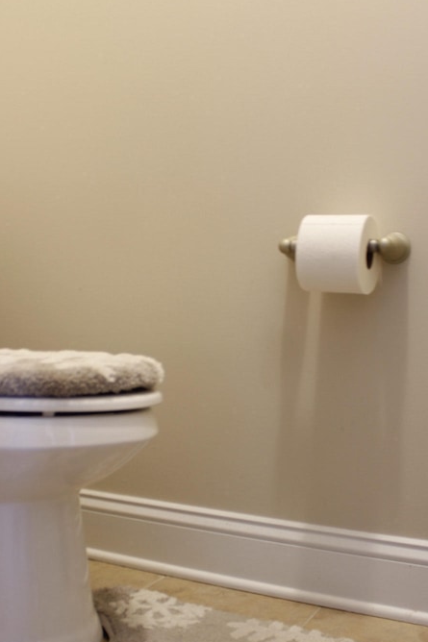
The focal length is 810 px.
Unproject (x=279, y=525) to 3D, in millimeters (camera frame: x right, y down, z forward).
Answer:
(114, 357, 1395)

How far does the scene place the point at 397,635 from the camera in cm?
123

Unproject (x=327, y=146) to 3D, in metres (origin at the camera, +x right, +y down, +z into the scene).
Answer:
(0.19, -0.29, 1.37)

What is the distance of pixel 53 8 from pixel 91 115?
240mm

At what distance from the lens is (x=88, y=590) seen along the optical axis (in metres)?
1.15

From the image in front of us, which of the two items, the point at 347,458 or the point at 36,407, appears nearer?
the point at 36,407

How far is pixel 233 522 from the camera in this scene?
4.71 feet

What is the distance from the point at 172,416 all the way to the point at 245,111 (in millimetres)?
565

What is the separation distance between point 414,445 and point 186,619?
459mm

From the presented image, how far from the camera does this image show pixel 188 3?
1.49 meters

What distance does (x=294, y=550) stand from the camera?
1.38m

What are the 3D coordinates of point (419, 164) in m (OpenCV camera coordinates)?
(0.32, -0.25, 1.31)

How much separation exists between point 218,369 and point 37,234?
0.49m

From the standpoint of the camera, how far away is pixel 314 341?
1380mm

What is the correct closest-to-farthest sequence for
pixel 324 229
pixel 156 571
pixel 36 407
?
1. pixel 36 407
2. pixel 324 229
3. pixel 156 571

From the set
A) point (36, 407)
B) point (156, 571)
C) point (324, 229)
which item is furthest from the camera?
point (156, 571)

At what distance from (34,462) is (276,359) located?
55 cm

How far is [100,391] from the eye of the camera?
3.33ft

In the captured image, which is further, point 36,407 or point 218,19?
point 218,19

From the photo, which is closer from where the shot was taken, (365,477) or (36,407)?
(36,407)

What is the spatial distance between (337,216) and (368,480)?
435 mm

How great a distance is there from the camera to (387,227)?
1325 millimetres

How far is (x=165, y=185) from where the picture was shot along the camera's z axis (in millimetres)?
1513
